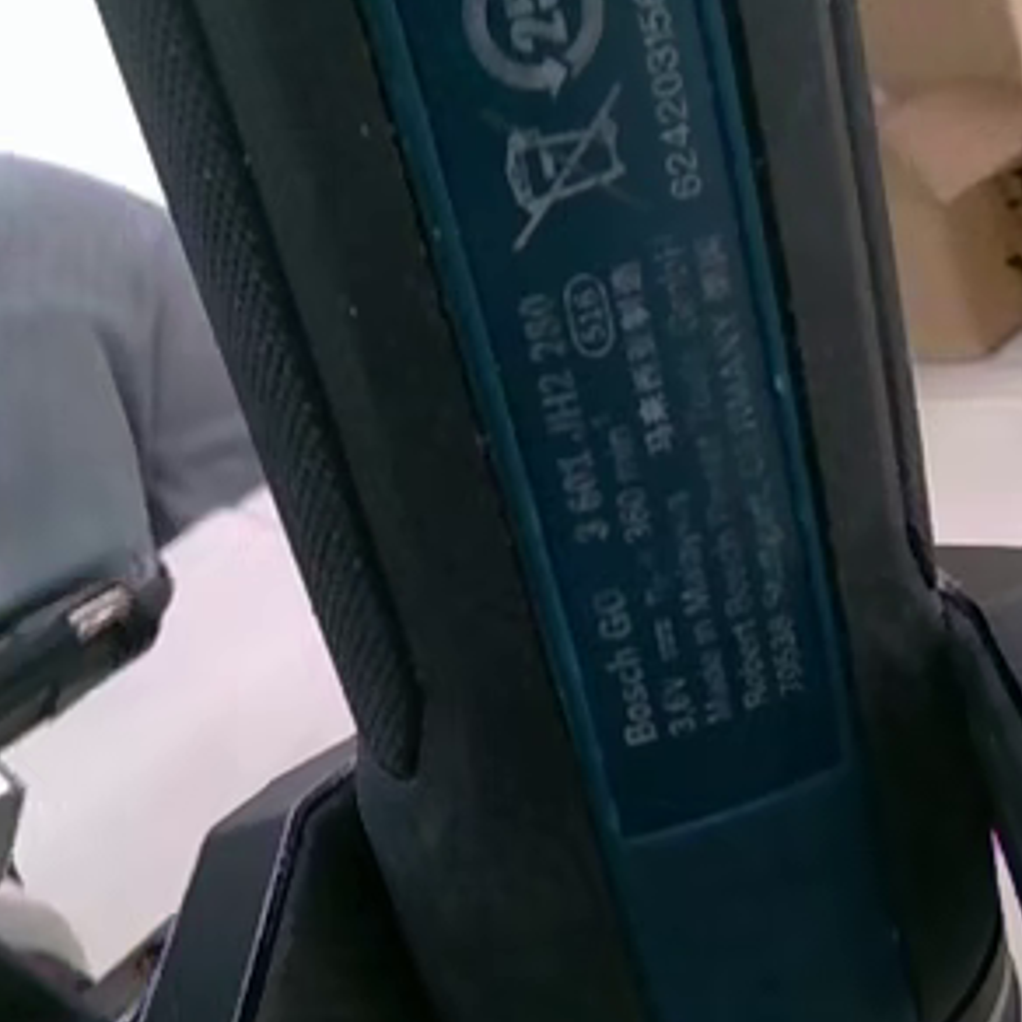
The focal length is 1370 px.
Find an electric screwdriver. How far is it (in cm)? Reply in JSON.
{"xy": [498, 89], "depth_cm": 5.7}
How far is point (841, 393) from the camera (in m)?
0.06
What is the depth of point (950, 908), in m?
0.08
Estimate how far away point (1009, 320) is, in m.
0.46
